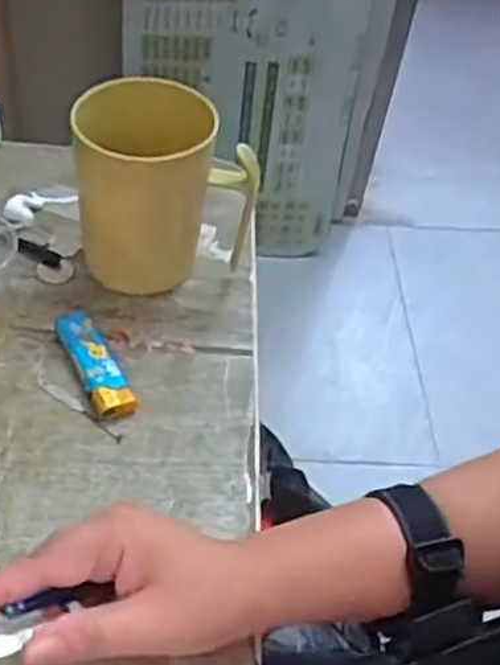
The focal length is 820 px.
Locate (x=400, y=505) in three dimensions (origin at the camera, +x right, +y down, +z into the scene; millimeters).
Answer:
(68, 80, 381)

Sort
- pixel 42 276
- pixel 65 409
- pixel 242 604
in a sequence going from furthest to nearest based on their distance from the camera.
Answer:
pixel 42 276
pixel 65 409
pixel 242 604

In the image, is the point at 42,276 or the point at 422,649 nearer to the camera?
the point at 422,649

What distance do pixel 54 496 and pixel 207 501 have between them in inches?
3.19

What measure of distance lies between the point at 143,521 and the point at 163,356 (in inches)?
6.55

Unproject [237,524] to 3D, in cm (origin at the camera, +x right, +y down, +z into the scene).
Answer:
(-0.7, 10.1, 42.2)

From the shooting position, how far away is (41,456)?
0.436 m

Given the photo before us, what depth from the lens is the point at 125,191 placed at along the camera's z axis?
18.49 inches

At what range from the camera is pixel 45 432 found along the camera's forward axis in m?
0.446

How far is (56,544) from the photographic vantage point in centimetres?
32.4

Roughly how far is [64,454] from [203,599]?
0.456ft

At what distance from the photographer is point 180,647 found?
33.0cm

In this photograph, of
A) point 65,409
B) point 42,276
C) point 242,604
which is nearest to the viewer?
point 242,604

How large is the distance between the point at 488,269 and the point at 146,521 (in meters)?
1.521

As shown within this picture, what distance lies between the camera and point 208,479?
0.440 m

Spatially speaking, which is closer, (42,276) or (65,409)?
(65,409)

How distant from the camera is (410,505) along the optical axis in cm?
38.1

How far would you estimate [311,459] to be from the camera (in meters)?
1.335

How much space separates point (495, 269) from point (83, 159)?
1420mm

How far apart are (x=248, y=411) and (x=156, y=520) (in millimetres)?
133

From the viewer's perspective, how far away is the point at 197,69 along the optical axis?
4.764 feet

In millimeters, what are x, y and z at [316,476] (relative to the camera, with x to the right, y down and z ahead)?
(104, 231, 1304)

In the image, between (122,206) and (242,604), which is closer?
(242,604)
